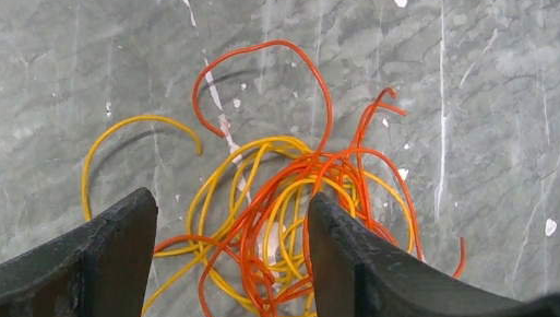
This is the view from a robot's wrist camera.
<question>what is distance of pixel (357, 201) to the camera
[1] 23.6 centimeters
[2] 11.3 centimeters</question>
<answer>1</answer>
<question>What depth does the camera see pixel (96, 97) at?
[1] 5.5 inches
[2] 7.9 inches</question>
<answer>2</answer>
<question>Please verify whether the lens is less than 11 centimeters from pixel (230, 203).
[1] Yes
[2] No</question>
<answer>2</answer>
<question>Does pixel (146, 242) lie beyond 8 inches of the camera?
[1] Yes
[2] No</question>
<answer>2</answer>
